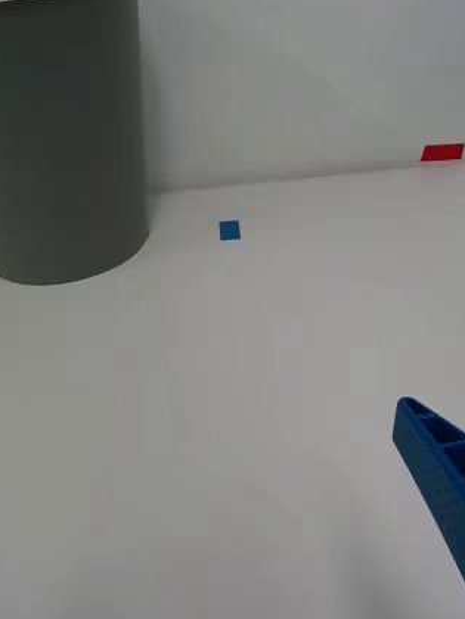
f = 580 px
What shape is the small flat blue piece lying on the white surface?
Square
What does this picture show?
A dark gray rounded container stands on a white surface near a small blue square and a red patch, with part of a blue gripper finger at the right edge.
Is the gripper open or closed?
Can't tell; only one finger is visible
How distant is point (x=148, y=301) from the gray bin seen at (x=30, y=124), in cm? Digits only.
16.3
